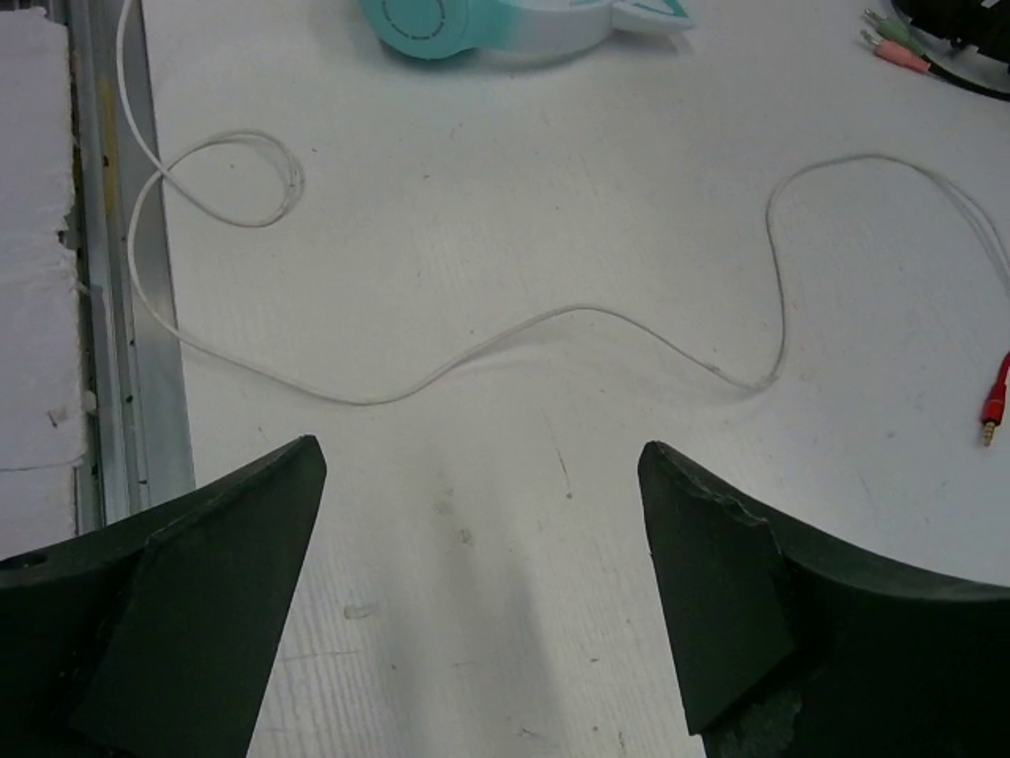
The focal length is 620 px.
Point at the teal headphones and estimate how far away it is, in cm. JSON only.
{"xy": [418, 27], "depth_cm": 33.0}
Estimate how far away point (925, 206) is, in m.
0.344
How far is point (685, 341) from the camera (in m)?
0.302
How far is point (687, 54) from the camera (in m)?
0.377
